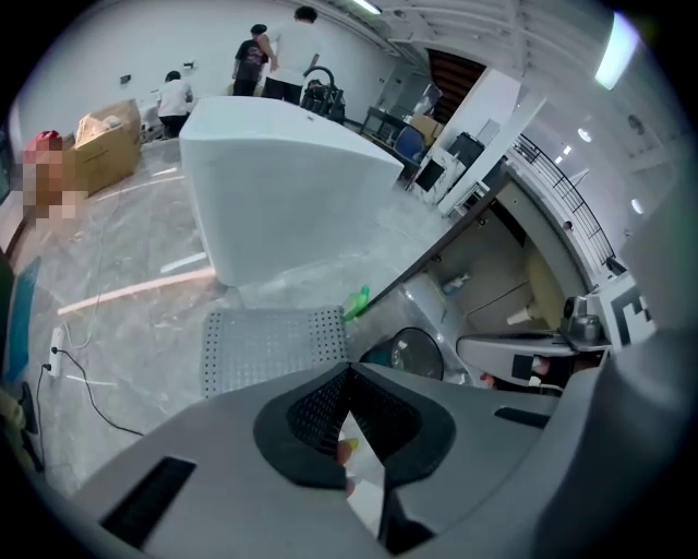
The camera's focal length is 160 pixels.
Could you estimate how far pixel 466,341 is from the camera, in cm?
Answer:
13
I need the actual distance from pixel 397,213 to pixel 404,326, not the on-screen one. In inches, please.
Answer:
50
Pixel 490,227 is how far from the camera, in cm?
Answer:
58
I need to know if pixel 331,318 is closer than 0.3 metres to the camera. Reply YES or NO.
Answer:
NO
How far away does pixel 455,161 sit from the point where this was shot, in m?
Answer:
1.69
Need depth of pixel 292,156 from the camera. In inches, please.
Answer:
13
